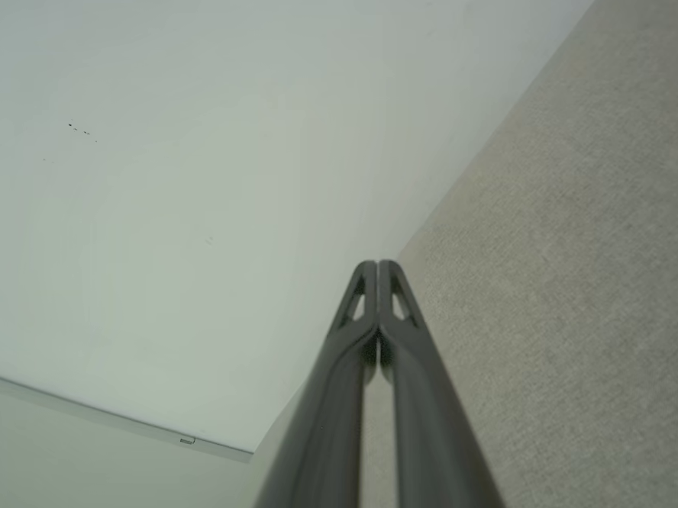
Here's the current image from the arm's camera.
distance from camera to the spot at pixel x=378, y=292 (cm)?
9 cm.
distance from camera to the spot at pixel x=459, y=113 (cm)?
57 cm.
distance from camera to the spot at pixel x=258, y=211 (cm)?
69 cm.
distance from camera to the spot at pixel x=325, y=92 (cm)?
58 cm.
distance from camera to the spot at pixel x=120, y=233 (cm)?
73 cm.
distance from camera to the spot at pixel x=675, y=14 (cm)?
21 cm.
